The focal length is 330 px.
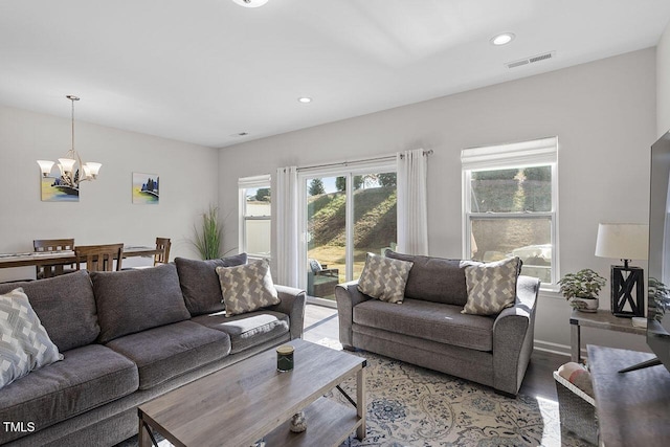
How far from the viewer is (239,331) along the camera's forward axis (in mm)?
2449

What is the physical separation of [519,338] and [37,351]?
113 inches

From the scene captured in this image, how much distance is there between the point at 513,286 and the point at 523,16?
194 centimetres

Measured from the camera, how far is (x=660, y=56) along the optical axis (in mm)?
2506

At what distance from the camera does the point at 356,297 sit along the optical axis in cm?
315

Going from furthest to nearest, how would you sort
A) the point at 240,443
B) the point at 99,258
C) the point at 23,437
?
the point at 99,258 → the point at 23,437 → the point at 240,443

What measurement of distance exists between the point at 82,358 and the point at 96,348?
18 cm

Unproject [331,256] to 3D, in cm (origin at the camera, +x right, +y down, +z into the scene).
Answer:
(-5, 50, 487)

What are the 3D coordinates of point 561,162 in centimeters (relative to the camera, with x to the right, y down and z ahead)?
(209, -56, 301)

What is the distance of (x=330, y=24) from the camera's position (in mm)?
2307

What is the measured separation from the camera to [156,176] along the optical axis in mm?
5230

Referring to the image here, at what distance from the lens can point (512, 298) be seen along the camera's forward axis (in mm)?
2549

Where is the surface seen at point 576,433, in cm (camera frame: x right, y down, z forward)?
(132, 115, 179)

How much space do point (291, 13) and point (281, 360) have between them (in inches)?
85.9

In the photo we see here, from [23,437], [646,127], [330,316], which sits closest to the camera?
[23,437]

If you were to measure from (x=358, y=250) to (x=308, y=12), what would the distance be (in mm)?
3025

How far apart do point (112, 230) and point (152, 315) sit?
120 inches

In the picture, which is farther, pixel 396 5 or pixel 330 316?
pixel 330 316

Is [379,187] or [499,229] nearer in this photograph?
[499,229]

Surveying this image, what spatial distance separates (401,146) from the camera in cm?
399

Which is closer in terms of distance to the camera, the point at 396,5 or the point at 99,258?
the point at 396,5

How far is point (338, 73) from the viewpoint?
10.1 ft

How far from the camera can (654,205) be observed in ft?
4.83
